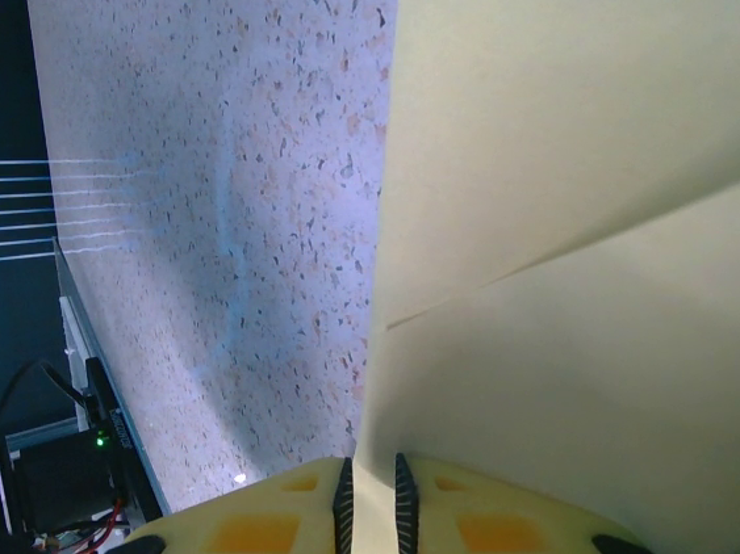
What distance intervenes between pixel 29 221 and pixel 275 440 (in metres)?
0.551

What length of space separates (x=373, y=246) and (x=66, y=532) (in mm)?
383

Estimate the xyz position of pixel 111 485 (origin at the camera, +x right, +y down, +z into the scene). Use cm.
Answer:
(-18.8, 15.1, 36.5)

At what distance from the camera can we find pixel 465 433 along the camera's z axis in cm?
8.1

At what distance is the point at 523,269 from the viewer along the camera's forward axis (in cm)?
7.0

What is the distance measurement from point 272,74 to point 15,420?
751 millimetres

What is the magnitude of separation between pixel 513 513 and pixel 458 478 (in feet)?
0.038

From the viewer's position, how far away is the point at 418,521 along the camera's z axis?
7.0 centimetres

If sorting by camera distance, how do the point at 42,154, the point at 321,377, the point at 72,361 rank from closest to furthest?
1. the point at 321,377
2. the point at 42,154
3. the point at 72,361

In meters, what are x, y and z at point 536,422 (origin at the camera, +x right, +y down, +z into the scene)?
(0.023, 0.020, 0.071)

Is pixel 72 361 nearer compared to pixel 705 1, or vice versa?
pixel 705 1

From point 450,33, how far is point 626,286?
43mm

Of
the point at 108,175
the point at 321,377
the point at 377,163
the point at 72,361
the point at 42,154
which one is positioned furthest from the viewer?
the point at 72,361

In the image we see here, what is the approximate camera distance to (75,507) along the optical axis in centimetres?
35.2

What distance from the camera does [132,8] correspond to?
0.670 ft

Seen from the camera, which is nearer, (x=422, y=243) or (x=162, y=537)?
(x=162, y=537)

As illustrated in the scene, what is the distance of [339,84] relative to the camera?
0.334 ft

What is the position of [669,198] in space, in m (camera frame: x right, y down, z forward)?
(0.032, -0.008, 0.054)

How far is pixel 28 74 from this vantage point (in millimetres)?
494

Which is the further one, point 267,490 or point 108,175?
point 108,175

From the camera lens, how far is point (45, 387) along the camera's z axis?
67.8cm

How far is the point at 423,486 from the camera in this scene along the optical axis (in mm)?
76

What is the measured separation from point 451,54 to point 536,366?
4.6 cm
